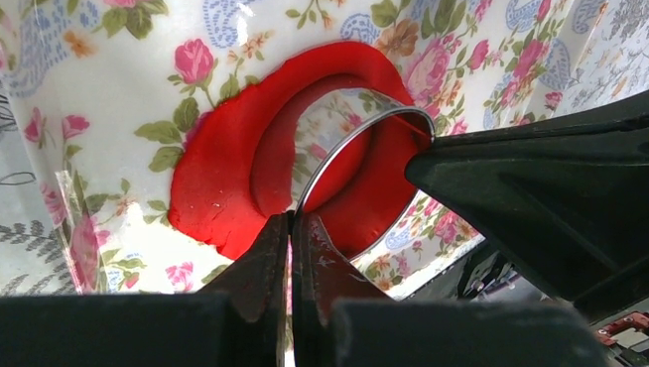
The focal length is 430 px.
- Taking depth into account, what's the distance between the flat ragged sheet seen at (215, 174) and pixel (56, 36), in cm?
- It comes to 6.8 cm.
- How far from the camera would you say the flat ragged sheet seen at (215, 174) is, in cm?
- It's roughly 15.2 cm from the lens.
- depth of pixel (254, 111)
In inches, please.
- About 5.8 in.
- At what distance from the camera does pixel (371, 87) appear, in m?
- I'd say 0.166 m.
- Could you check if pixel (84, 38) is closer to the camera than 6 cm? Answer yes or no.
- no
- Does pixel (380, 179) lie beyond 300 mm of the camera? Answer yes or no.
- no
